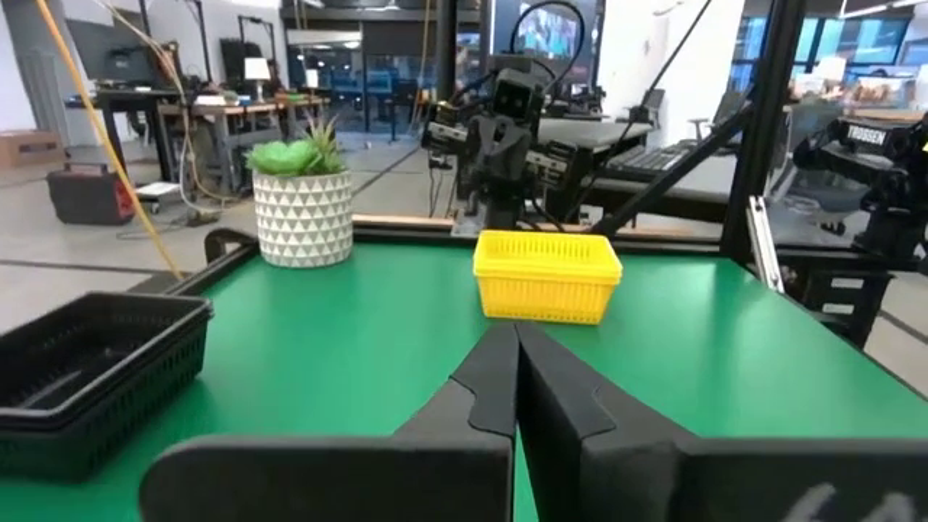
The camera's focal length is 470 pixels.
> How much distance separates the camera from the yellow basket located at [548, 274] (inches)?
19.3 in.
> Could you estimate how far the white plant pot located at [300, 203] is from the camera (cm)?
About 62.3 cm.
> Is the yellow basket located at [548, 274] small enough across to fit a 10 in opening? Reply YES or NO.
YES
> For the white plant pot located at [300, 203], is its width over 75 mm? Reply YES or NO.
YES
